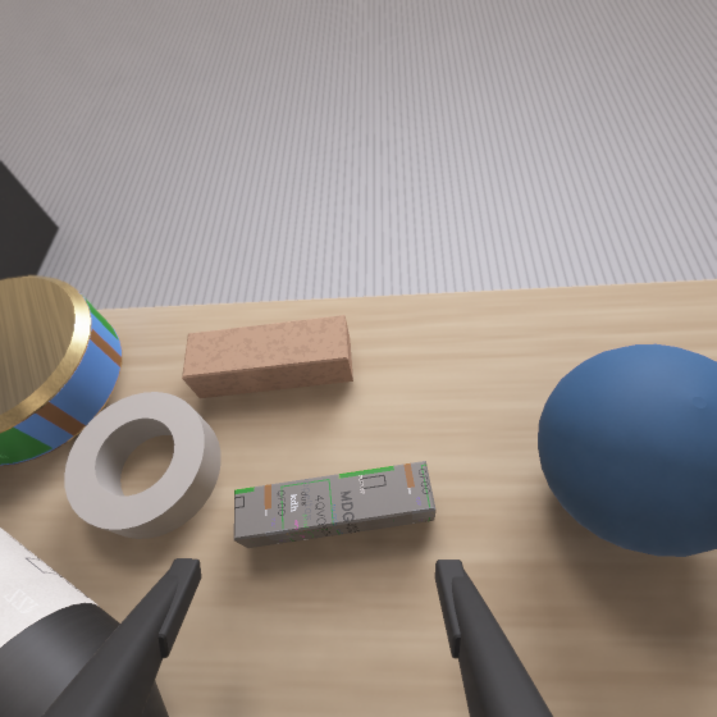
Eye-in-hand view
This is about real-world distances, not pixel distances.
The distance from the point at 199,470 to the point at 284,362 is 54mm.
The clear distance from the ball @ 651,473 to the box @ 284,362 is 78mm.
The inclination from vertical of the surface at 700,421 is 81 degrees.
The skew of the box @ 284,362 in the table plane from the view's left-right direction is 4 degrees.
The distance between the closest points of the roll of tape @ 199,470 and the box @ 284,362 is 8mm.
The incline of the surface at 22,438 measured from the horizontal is 90 degrees.
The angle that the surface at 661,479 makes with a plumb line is 52 degrees.
